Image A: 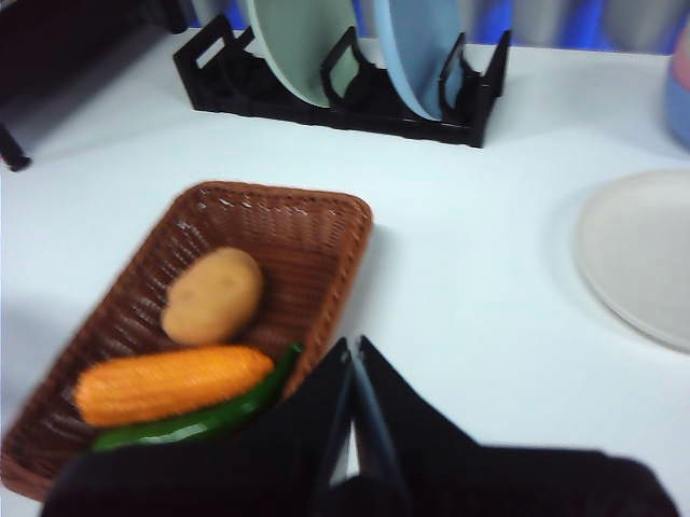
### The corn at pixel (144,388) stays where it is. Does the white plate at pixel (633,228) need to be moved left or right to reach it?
left

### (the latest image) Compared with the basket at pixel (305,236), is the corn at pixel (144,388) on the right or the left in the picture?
left

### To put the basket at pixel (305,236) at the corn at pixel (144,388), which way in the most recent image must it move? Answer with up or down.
down

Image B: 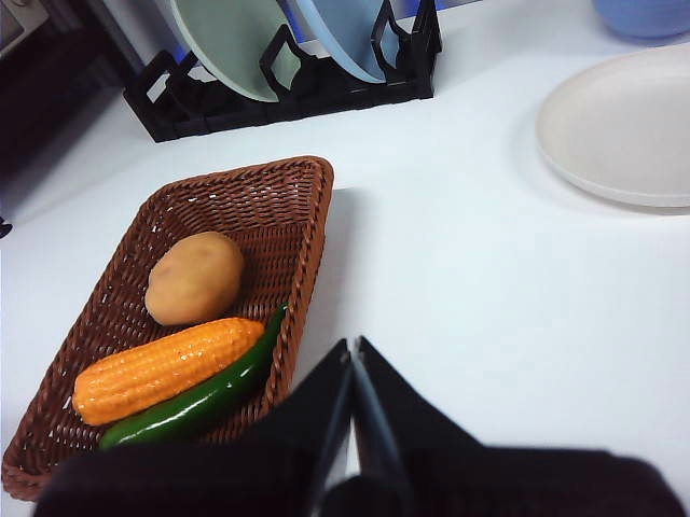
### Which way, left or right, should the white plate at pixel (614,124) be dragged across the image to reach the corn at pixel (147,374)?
left

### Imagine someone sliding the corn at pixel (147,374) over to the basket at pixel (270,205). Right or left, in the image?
right

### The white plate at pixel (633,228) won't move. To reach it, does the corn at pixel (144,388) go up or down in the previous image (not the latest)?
up

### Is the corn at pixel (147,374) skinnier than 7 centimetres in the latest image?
yes

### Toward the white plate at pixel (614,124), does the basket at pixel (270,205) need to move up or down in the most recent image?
up

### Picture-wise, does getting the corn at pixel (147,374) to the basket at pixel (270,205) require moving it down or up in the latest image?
up

